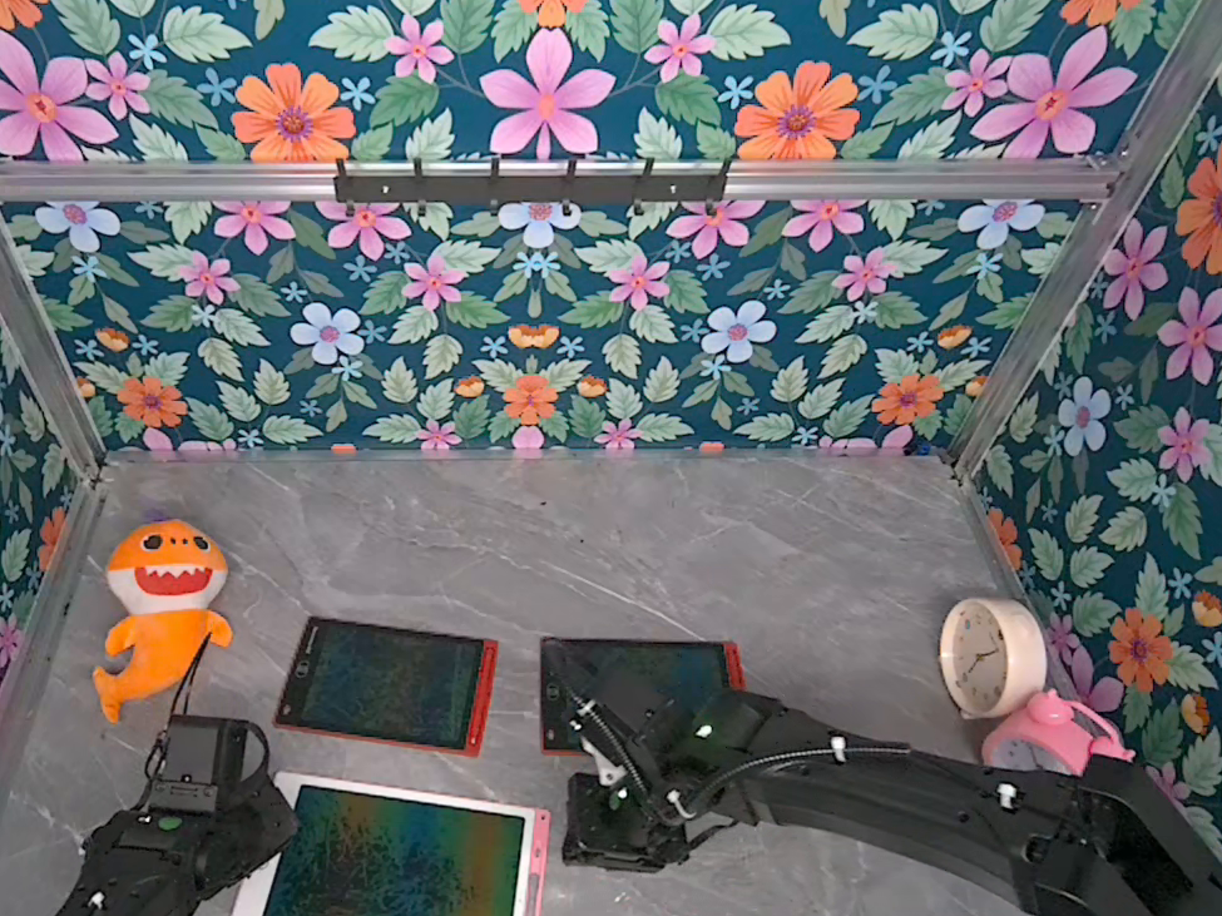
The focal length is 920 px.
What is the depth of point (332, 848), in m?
0.894
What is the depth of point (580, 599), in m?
1.088
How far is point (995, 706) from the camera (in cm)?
92.2
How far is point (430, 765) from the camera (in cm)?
95.5
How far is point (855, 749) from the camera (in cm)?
55.0
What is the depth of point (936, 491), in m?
1.197
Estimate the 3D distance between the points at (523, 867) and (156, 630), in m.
0.464
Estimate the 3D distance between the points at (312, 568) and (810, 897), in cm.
64.9
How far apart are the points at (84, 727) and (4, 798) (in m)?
0.100
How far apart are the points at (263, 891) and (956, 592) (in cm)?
85.0
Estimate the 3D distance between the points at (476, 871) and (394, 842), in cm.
8.6
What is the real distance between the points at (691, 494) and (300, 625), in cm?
52.4
